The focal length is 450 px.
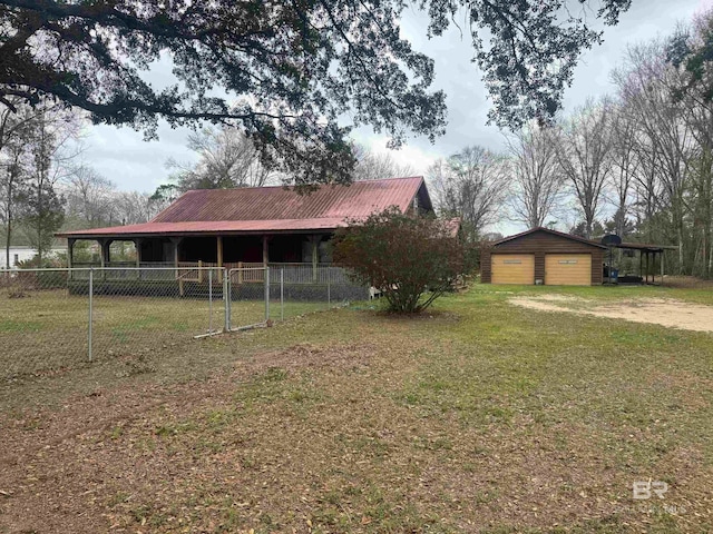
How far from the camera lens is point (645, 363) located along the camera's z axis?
6395 millimetres

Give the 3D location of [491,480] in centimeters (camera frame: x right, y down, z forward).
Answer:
(89, 141, 296)

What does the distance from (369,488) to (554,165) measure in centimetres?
3977

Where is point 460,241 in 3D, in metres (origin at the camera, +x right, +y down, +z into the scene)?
(2.70, -0.65, 11.58)

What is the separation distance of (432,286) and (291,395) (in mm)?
7111

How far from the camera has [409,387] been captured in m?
5.10

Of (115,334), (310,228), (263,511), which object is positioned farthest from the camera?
(310,228)

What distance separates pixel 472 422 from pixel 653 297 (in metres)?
16.9

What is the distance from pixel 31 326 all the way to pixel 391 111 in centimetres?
874

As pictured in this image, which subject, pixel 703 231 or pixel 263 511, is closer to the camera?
pixel 263 511

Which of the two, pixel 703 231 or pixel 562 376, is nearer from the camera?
pixel 562 376

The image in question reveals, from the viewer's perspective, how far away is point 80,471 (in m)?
3.05

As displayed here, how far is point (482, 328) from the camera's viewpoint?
9.56m

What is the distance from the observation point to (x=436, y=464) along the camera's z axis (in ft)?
10.4

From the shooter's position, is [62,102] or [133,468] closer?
[133,468]

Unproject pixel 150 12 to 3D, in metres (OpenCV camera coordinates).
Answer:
(-3.03, -3.76, 6.60)

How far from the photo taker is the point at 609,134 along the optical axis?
1309 inches

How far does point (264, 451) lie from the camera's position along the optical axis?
339cm

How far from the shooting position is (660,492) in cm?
280

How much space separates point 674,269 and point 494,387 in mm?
33887

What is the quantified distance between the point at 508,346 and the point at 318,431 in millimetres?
4743

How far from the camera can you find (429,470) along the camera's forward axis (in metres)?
3.10

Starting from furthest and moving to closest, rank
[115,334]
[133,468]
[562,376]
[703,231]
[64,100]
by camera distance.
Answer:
[703,231] → [115,334] → [64,100] → [562,376] → [133,468]
